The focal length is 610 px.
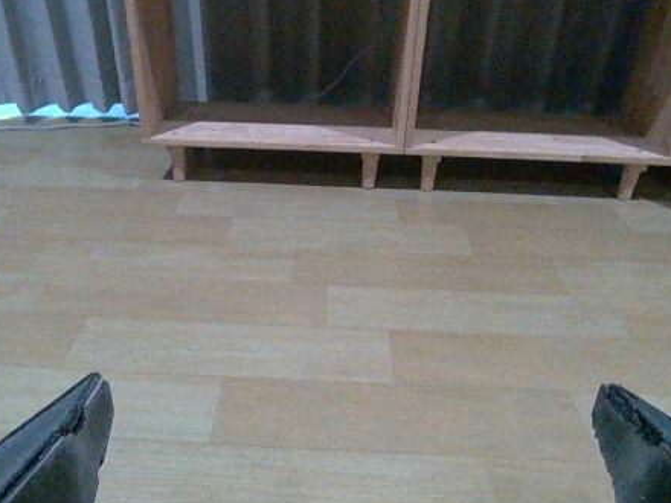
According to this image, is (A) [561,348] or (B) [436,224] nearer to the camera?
(A) [561,348]

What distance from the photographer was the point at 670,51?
1459 mm

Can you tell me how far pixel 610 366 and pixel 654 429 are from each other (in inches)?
36.32

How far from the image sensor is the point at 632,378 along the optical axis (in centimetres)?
90.4

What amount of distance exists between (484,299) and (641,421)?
3.267 ft

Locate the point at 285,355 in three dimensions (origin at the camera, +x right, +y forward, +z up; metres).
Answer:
(-0.074, 0.901, -0.156)

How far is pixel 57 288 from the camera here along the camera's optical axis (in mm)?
1012

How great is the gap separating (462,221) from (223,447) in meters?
0.78

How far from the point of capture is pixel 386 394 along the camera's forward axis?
33.30 inches

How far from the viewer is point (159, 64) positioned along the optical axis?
56.70 inches

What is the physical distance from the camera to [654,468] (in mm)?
88

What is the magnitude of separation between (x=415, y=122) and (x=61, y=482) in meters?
1.56

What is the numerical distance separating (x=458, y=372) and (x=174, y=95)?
1.08 m

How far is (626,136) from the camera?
1573 mm

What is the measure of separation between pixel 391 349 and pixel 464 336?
4.97 inches

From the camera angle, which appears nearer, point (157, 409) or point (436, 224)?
point (157, 409)

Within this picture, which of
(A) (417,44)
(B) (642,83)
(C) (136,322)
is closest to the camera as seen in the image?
(C) (136,322)

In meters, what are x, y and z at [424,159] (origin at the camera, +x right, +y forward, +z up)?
(0.208, 1.459, 0.216)

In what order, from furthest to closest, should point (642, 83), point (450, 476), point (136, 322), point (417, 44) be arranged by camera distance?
point (642, 83)
point (417, 44)
point (136, 322)
point (450, 476)

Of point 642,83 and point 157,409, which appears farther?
point 642,83

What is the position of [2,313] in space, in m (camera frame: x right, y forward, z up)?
(-0.538, 0.944, -0.099)

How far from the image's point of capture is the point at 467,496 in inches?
27.81

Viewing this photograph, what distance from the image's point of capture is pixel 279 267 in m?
1.11
